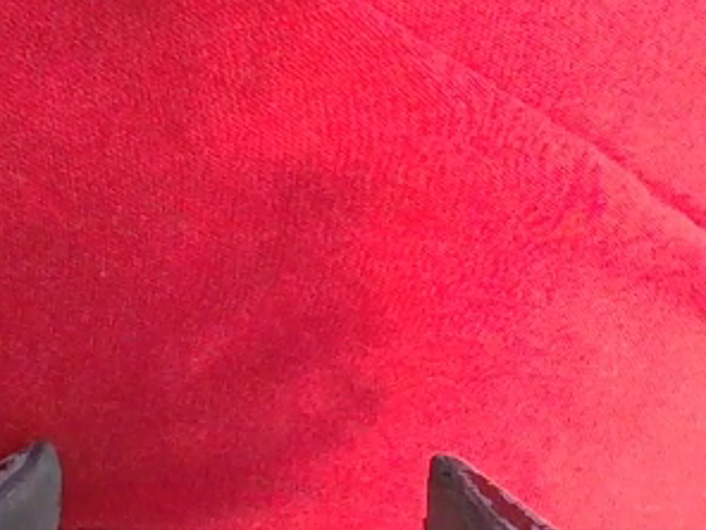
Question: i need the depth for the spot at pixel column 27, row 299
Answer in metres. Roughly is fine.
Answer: The spot at pixel column 27, row 299 sits about 0.13 m away.

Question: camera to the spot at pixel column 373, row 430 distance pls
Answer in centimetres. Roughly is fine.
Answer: 17 cm.

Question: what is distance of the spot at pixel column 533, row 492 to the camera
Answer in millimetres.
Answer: The depth is 197 mm.

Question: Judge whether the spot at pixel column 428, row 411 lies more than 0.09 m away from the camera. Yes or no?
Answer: Yes.

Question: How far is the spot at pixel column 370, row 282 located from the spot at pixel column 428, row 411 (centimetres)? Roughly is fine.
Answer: I'd say 3 cm.

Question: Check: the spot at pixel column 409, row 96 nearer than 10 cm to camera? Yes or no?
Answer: No.

